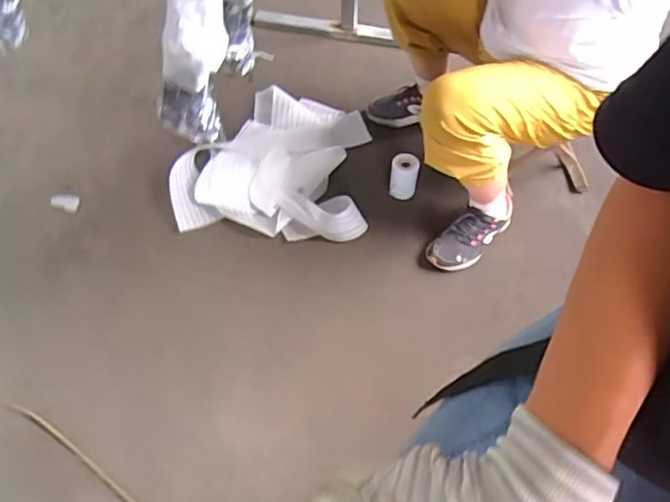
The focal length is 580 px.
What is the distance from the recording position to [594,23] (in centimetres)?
107.6

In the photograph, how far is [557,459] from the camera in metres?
0.258

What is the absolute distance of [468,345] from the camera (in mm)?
1286

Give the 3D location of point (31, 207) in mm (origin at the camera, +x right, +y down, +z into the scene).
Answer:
(-779, -112, 1495)

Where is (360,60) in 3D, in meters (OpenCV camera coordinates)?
(0.084, -0.636, 1.948)

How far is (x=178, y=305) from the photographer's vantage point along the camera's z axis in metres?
1.325

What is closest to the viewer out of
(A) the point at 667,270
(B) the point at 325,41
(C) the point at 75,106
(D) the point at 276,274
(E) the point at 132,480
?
(A) the point at 667,270

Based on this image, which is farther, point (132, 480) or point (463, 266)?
point (463, 266)

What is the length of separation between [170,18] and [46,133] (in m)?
1.069

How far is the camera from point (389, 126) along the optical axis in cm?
167.4

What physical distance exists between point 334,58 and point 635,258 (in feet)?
5.907

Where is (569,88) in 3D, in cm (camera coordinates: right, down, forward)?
(46.9, -32.5, 116.8)

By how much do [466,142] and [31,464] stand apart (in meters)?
1.034

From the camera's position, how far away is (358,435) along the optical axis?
1.198 meters

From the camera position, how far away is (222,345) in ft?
4.212

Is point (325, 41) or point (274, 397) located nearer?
point (274, 397)

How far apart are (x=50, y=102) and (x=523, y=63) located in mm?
1272

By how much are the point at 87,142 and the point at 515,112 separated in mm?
1116

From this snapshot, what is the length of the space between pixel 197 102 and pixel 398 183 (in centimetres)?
74.6

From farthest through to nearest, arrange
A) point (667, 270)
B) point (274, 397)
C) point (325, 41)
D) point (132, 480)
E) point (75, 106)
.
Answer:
point (325, 41) → point (75, 106) → point (274, 397) → point (132, 480) → point (667, 270)

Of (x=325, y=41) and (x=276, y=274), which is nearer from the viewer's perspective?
(x=276, y=274)

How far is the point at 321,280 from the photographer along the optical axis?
4.471 feet

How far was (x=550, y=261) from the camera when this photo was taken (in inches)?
55.57
